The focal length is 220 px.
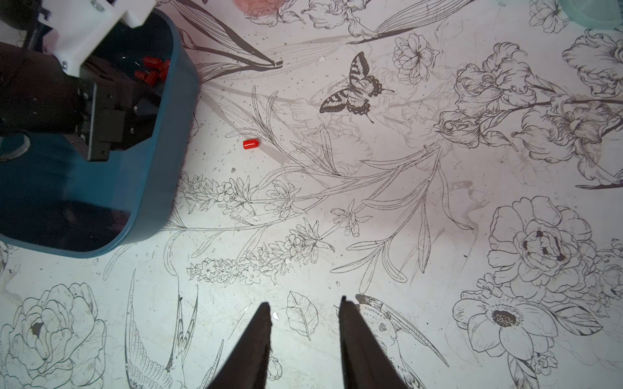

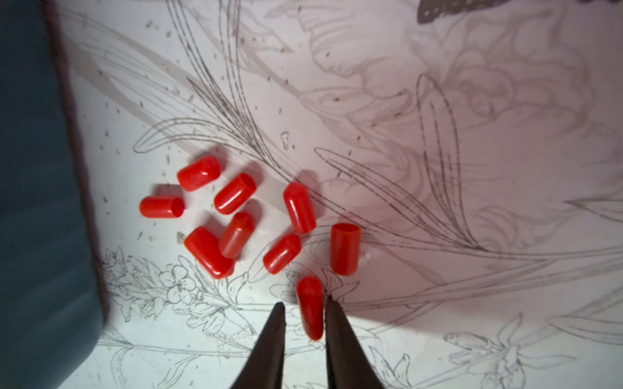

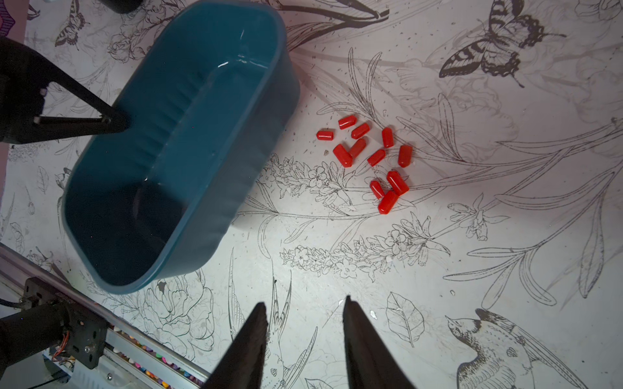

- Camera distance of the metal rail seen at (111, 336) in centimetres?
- around 33.6cm
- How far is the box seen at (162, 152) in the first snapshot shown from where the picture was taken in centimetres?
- around 22.2cm
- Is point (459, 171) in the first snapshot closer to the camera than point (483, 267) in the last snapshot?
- nope
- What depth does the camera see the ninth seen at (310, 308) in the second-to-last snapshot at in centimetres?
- around 9.5cm
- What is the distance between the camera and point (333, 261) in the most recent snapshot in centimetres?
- around 23.6cm
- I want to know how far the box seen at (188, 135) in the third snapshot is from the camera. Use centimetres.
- around 26.4cm
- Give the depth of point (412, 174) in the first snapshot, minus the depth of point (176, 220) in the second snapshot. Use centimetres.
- 14.8cm
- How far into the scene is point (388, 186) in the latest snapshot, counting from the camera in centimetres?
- around 22.0cm
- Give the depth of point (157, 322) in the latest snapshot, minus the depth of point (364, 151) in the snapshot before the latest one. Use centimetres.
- 22.9cm
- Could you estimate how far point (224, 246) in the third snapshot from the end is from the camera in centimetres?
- around 25.5cm
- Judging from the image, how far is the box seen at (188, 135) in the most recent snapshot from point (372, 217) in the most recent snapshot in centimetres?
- around 23.1cm
